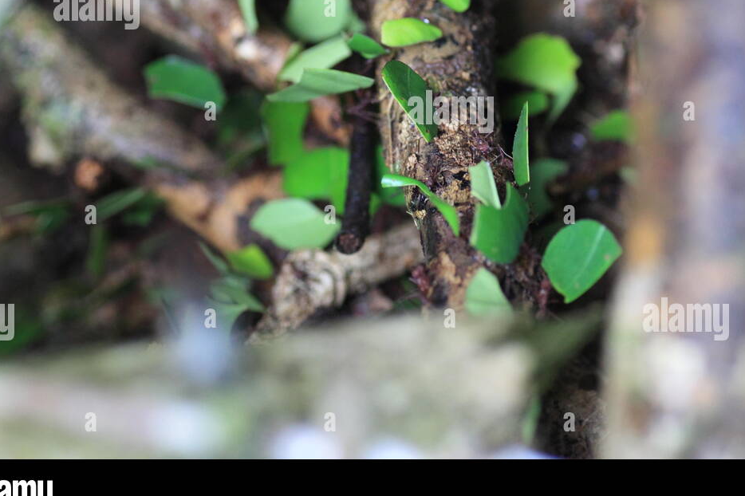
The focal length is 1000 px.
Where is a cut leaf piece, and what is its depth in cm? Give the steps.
Pixel: (320, 85)
Opposite edges: (267, 96), (373, 78)
Size in pixels = √((373 - 267)² + (96 - 78)²) = 108 px
Actual size ≈ 1.8 cm
Distance = focal length · actual size / size in pixels = 1000 · 1.8 / 108 = 16.7 cm
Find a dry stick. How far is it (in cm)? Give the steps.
Pixel: (358, 181)
Opposite edges: (352, 251), (366, 102)
Size in pixels = √((366 - 352)² + (251 - 102)²) = 150 px
Actual size ≈ 2.6 cm
Distance = focal length · actual size / size in pixels = 1000 · 2.6 / 150 = 17.3 cm
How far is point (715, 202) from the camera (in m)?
0.136
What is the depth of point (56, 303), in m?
0.214
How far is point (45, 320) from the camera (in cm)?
21.0
